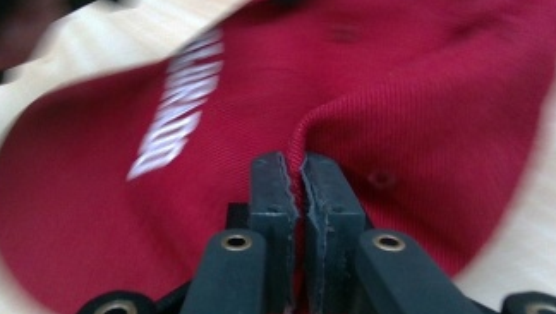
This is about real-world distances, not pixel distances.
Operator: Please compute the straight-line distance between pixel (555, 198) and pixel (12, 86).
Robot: ~326 millimetres
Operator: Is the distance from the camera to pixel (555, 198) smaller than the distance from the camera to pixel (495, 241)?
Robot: No
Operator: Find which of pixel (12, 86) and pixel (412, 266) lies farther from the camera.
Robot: Pixel (12, 86)
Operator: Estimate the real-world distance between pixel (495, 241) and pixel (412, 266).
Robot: ~75 millimetres
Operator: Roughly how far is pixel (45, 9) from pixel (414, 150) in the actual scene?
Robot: ~137 millimetres
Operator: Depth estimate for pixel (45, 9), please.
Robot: ~132 millimetres
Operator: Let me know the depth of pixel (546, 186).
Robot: ~148 millimetres
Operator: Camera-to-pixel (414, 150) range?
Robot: ~113 millimetres
